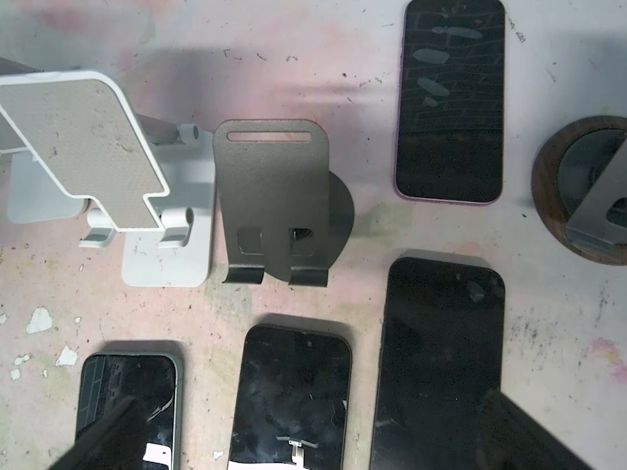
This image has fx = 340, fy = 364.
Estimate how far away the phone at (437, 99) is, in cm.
23.1
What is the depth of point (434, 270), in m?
0.22
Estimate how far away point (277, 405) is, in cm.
21.8
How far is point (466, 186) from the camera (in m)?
0.23
